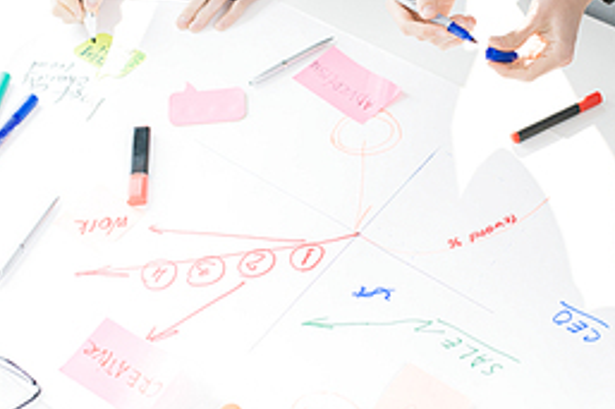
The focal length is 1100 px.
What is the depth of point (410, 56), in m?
1.13
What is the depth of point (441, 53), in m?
1.13
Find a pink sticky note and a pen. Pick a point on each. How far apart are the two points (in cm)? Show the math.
Pink sticky note: at (120, 369), depth ≈ 91.4 cm
Pen: at (446, 25), depth ≈ 108.0 cm
Gap across the image ≈ 41.9 cm
Depth gap = 108.0 - 91.4 = 16.6 cm
Straight-line distance = sqrt(gap across the image^2 + depth gap^2) = sqrt(41.9^2 + 16.6^2) = 45.1 cm
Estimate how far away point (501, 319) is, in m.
0.92
